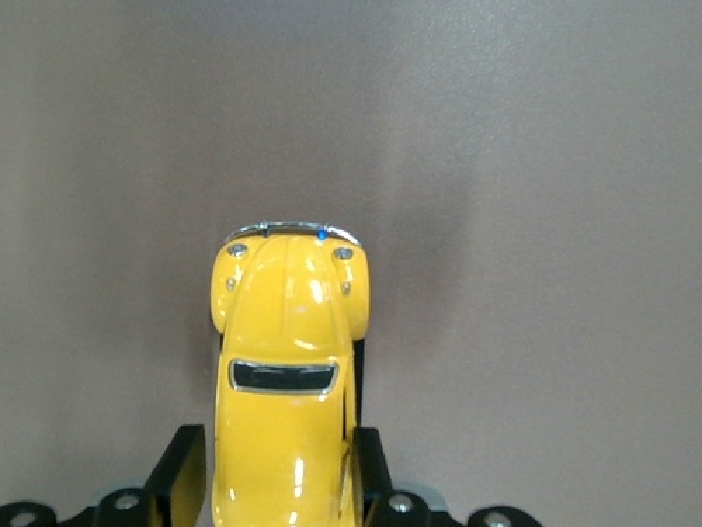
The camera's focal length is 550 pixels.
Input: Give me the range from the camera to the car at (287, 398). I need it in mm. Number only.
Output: 140
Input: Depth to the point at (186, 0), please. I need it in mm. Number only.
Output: 163
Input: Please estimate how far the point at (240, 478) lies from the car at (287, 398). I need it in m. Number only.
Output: 0.025
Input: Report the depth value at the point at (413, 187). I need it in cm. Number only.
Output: 17.0
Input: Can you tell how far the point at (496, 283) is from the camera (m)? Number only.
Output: 0.174
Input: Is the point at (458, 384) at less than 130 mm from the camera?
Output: No.
